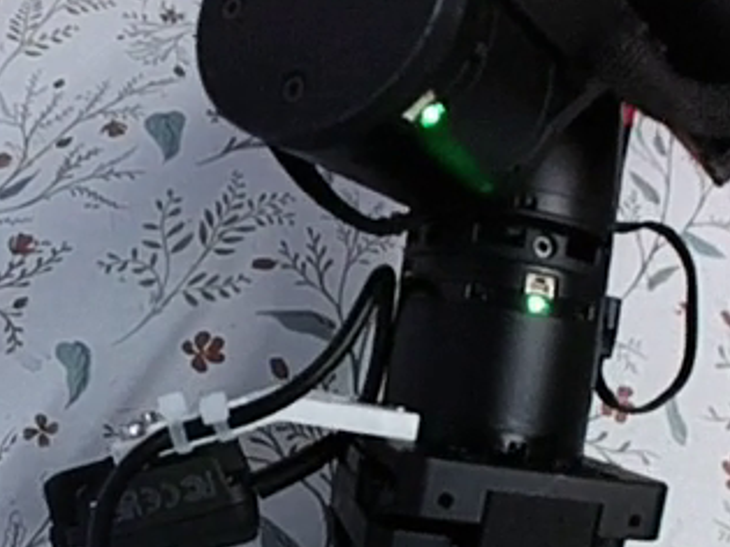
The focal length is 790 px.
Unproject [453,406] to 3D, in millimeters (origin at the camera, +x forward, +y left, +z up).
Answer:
(184, -21, -31)

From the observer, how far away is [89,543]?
161 millimetres

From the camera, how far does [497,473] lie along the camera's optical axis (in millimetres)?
160

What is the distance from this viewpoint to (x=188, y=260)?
31.7 cm

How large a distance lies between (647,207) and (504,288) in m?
0.24

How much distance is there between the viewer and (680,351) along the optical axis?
0.34m

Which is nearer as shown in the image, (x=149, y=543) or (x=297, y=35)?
(x=297, y=35)

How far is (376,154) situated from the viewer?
13.8 cm

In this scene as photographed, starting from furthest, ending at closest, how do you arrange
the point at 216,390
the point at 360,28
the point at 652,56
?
the point at 216,390 → the point at 652,56 → the point at 360,28

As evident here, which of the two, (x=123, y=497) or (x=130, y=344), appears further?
(x=130, y=344)

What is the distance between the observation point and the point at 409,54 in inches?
4.85

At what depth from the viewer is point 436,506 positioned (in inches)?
6.13

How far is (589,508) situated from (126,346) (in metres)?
0.19

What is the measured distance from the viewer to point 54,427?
26.3 centimetres

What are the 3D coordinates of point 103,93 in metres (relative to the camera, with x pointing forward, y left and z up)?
(0.370, 0.127, 0.091)

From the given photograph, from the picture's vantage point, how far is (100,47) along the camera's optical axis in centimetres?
39.2

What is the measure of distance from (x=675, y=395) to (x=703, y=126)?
0.598ft

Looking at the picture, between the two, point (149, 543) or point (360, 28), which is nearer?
point (360, 28)

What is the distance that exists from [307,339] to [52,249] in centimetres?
11.3

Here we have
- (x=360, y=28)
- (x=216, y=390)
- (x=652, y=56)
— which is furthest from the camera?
(x=216, y=390)

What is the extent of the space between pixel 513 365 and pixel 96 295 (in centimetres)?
18.4

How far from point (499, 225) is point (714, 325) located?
8.42 inches

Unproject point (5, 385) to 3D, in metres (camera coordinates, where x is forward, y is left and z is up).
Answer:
(0.269, 0.133, -0.040)
